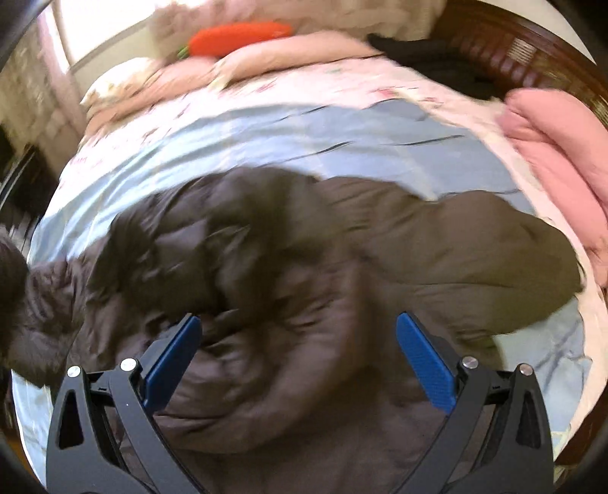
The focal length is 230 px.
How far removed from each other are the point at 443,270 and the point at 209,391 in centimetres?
25.9

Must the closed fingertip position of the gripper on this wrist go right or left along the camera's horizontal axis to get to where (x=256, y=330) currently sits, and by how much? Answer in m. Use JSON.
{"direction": "left", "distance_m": 0.044}

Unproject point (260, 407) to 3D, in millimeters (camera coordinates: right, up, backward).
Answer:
(-37, -147, -177)

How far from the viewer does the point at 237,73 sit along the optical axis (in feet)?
2.027

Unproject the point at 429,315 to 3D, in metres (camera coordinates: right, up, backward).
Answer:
(0.125, -0.065, -0.195)

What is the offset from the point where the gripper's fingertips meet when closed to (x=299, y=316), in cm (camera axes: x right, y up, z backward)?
(-0.2, -2.8, -8.9)

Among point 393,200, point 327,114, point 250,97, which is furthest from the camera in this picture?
point 250,97

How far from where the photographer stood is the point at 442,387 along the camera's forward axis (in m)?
0.060

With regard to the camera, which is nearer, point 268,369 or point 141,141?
point 268,369

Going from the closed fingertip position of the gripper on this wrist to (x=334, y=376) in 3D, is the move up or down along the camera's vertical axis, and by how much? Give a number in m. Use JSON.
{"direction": "down", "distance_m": 0.078}

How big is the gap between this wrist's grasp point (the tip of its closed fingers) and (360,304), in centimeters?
10.3

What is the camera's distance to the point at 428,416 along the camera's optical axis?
0.147 meters

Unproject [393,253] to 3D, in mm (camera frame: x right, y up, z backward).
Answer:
(97, -5, -231)

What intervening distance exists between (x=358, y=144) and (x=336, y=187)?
0.160m

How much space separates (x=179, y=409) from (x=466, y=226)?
361mm

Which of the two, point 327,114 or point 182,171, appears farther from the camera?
point 327,114

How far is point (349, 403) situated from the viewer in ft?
0.574

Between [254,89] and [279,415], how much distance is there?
769 millimetres

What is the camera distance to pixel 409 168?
0.351 m

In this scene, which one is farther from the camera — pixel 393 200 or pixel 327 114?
pixel 327 114

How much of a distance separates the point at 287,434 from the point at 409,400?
11.5cm

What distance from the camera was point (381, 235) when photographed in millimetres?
244

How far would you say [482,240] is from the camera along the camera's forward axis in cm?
20.4

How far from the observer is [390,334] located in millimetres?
198

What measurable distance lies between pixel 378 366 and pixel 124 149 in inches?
29.83

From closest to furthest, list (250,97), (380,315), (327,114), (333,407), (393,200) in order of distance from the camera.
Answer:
(333,407), (380,315), (393,200), (327,114), (250,97)

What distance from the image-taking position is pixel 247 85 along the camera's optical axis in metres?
0.622
